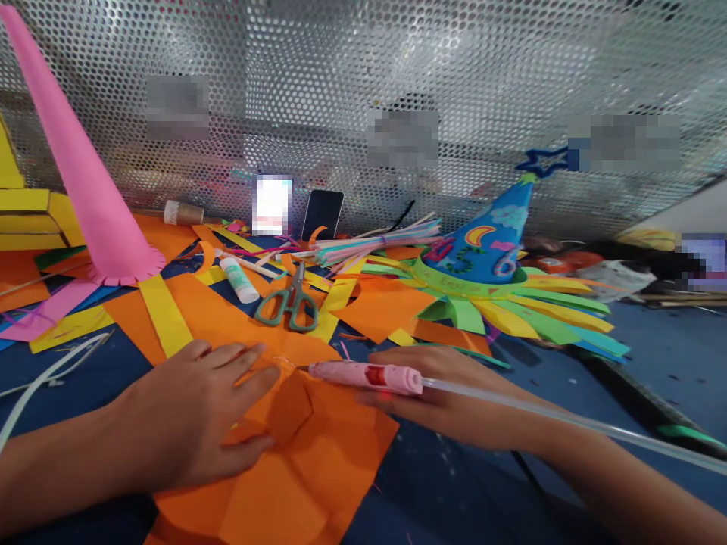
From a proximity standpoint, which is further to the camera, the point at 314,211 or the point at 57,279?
the point at 314,211

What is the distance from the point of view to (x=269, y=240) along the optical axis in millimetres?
479

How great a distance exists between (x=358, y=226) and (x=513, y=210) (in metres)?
0.271

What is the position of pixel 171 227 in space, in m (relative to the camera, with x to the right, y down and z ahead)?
(-0.389, -0.125, 0.389)

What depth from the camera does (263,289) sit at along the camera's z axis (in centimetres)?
34.8

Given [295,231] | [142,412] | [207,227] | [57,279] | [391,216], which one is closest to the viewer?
[142,412]

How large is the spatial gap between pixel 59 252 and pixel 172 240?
0.608ft

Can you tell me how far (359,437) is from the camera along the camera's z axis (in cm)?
23.0

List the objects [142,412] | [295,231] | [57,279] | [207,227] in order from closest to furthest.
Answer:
[142,412] < [57,279] < [207,227] < [295,231]

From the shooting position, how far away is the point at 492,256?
41.7cm

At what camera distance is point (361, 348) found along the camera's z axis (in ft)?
1.077

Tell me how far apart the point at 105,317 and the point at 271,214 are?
0.362 metres

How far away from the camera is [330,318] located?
34.7 cm

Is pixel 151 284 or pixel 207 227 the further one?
pixel 207 227

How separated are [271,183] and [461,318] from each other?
1.435 feet

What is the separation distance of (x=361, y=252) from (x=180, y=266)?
33.6 centimetres

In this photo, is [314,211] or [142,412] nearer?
[142,412]

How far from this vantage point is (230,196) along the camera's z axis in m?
0.444

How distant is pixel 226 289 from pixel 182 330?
104 mm

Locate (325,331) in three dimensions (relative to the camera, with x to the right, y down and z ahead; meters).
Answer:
(-0.050, 0.106, 0.324)

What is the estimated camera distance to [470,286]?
42.9 cm

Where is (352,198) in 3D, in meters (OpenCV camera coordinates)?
(-0.023, -0.208, 0.518)

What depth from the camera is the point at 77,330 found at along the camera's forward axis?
0.605 ft
